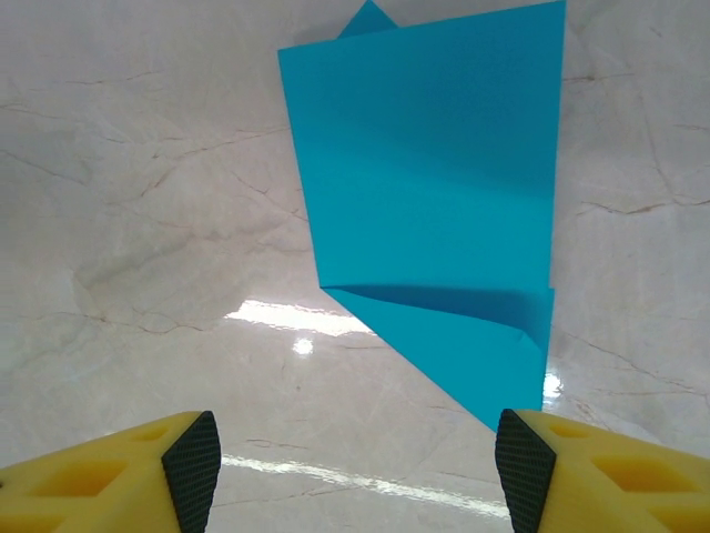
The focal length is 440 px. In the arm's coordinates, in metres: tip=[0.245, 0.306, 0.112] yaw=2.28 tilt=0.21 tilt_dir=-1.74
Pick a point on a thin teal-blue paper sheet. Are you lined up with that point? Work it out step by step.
Thin teal-blue paper sheet: pixel (425, 124)
Where the gripper would land: (385, 283)
Error right in the image ≈ 0.014 m
Error up in the image ≈ 0.064 m
Image right, in the arm's axes = (cos(yaw), sin(yaw)) = (cos(2.28), sin(2.28)) = (-0.651, 0.759)
Image up, in the arm's axes = (-sin(yaw), cos(yaw)) = (-0.759, -0.651)
Move = error right * image right + error up * image up = 0.014 * (-0.651, 0.759) + 0.064 * (-0.759, -0.651) = (-0.058, -0.031) m
Goal = tip + move = (0.245, 0.306) + (-0.058, -0.031) = (0.187, 0.275) m
Length of the move = sqrt((-0.058)^2 + (-0.031)^2) = 0.066 m
Lined up (within 0.02 m)? 0.066 >= 0.02, so no
